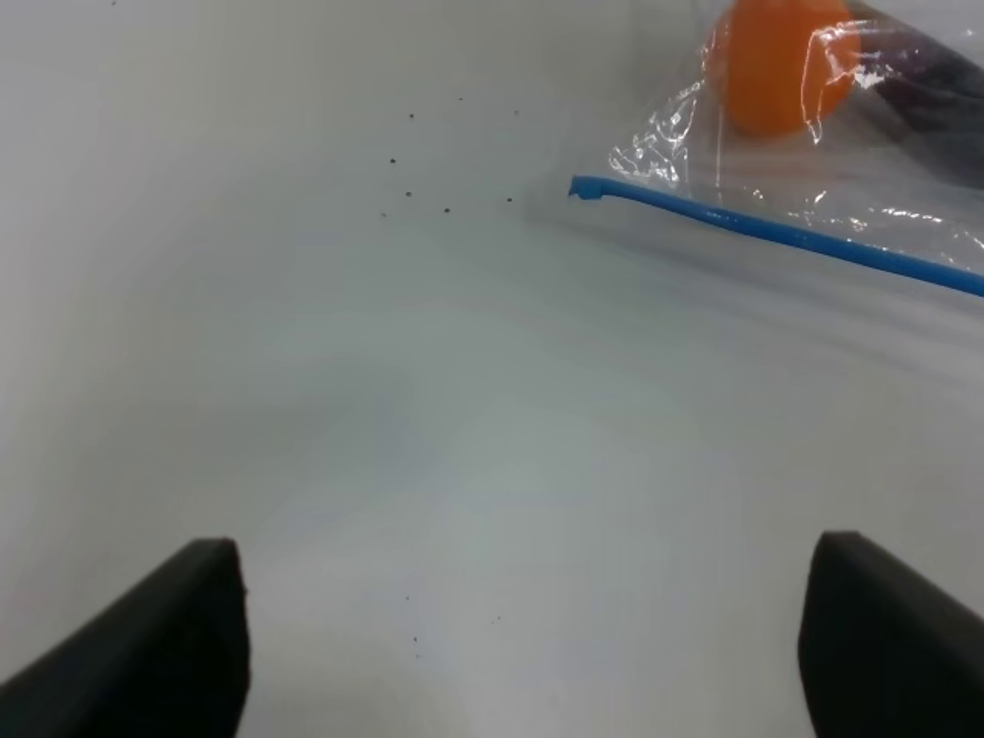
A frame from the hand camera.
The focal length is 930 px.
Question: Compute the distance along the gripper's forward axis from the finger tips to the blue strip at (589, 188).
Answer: Approximately 40.5 centimeters.

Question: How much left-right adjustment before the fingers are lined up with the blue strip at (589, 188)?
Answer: 4.8 centimeters to the right.

